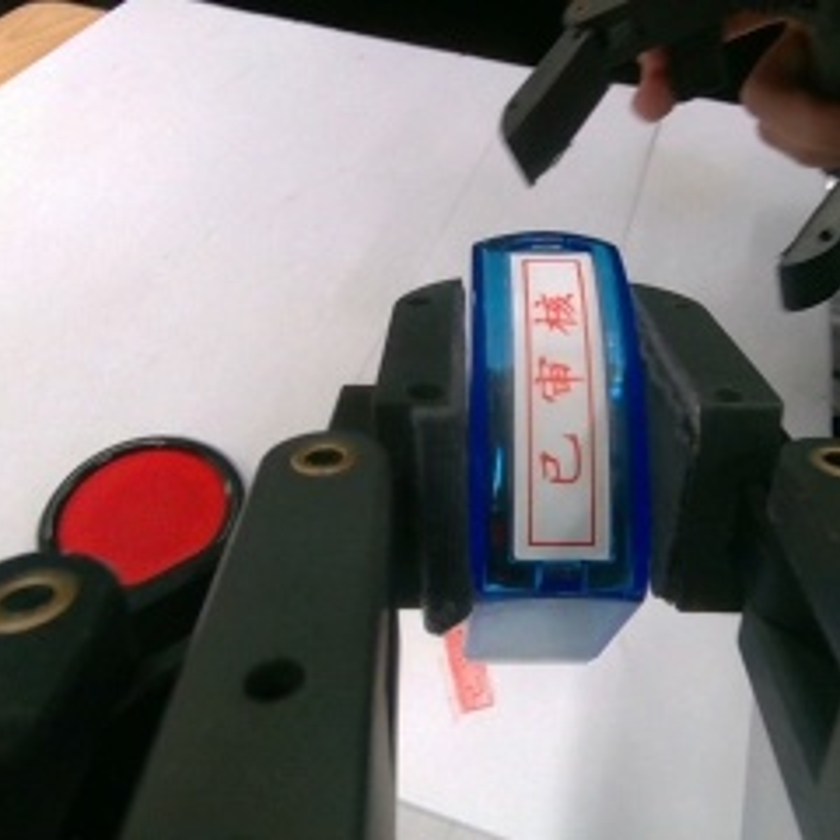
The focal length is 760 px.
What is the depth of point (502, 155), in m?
0.444
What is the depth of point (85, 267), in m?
0.359
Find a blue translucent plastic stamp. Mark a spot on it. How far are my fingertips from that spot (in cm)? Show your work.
Where the fingertips would meet: pixel (523, 387), depth: about 10.8 cm
Blue translucent plastic stamp: pixel (558, 460), depth: about 9.7 cm
Forward = object depth - fingertip depth = 9.7 - 10.8 = -1.1 cm
Right of the fingertips: about 0.4 cm
Down from the fingertips: about 1.0 cm
Straight-line distance = sqrt(forward^2 + right^2 + down^2) = sqrt((-1.1)^2 + 0.4^2 + 1.0^2) = 1.5 cm
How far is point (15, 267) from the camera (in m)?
0.356
